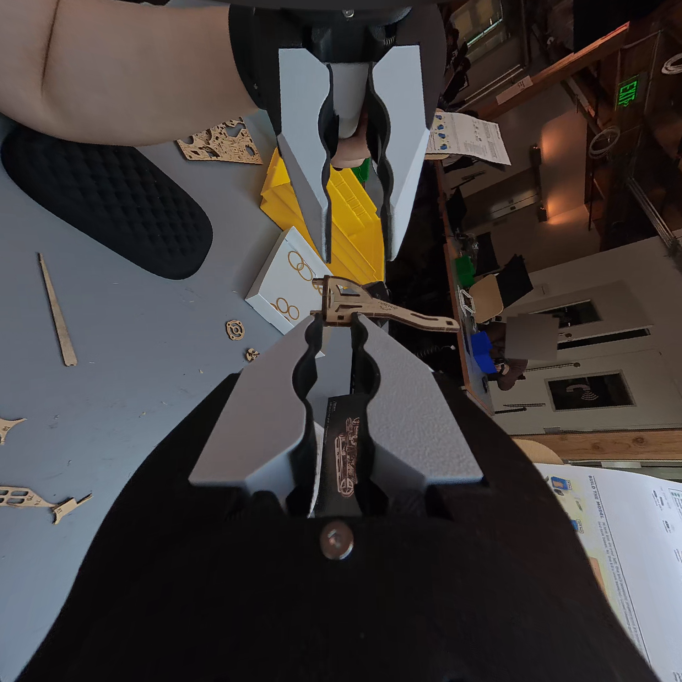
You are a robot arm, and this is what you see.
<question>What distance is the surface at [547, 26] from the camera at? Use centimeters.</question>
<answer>457.4 centimetres.</answer>
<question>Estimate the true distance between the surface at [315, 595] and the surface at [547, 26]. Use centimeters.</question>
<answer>756.0 centimetres.</answer>
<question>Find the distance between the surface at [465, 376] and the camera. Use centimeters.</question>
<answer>174.7 centimetres.</answer>
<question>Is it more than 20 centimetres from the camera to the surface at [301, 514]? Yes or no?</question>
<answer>Yes.</answer>
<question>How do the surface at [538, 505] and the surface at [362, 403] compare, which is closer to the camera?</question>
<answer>The surface at [538, 505].</answer>
